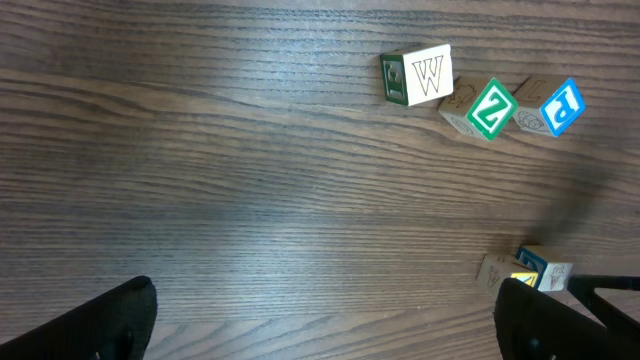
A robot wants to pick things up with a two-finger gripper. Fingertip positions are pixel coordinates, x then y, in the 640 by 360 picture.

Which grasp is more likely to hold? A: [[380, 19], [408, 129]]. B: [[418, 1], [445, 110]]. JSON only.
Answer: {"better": "A", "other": "blocked"}

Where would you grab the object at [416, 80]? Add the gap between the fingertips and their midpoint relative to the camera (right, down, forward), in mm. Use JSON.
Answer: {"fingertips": [[402, 6], [413, 131]], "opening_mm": 77, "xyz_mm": [55, -68, 206]}

